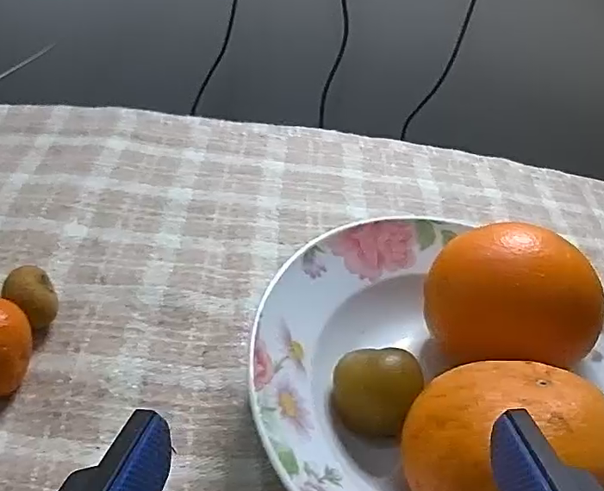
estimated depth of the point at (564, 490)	7.8cm
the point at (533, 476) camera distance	8.6cm
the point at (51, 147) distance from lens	29.7cm
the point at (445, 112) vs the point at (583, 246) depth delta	17.6cm
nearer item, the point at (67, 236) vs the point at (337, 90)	The point at (67, 236)
